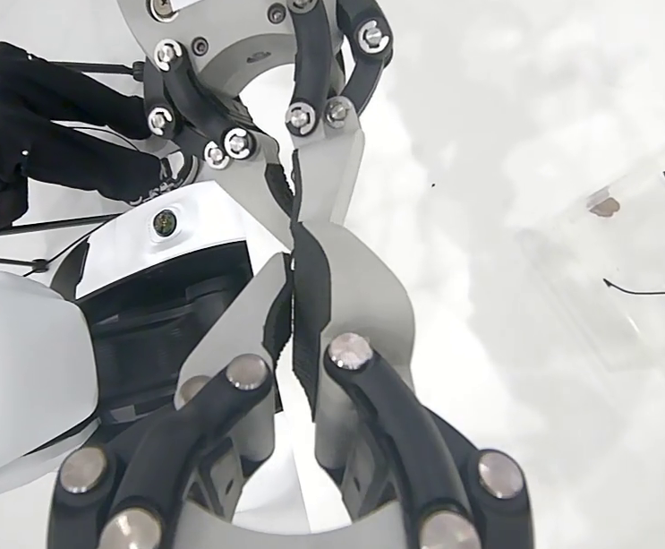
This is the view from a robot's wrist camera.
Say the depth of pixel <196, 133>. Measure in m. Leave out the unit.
0.141
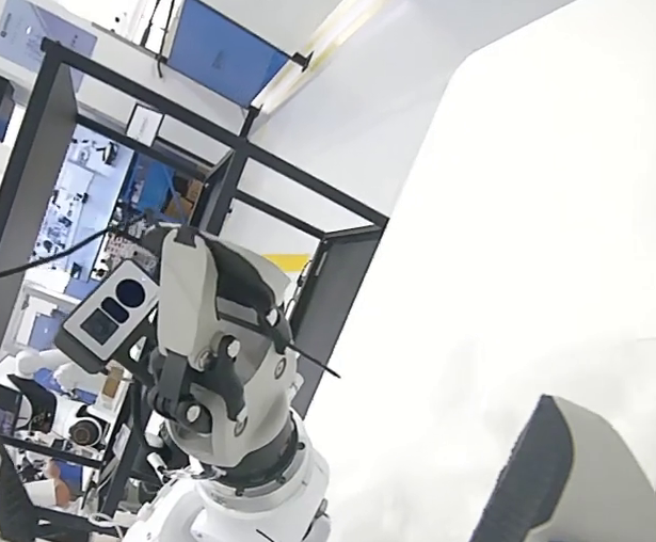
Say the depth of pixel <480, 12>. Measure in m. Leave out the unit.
2.146
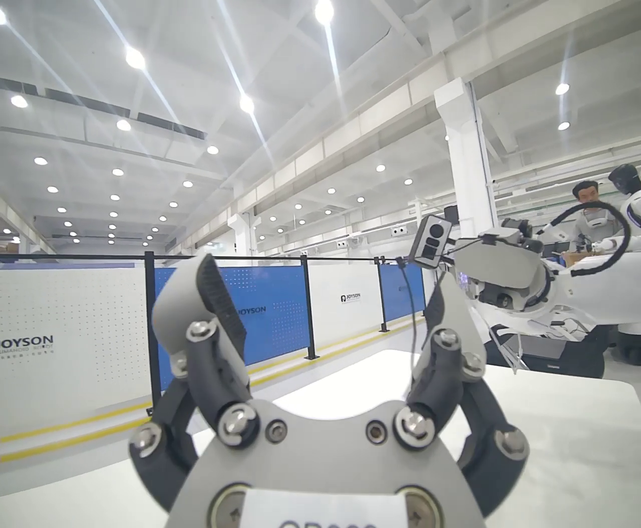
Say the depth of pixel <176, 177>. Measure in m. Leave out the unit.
5.437
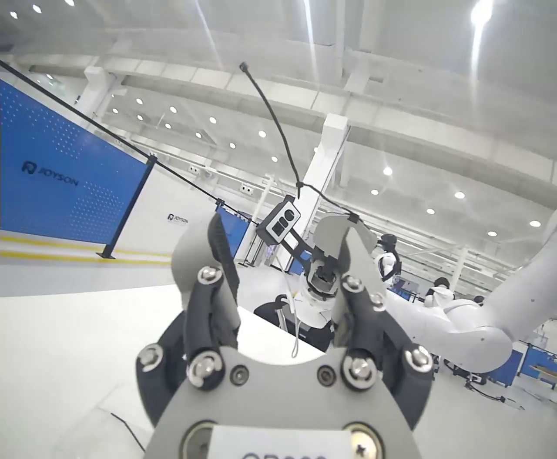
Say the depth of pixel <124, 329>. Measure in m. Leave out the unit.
0.356
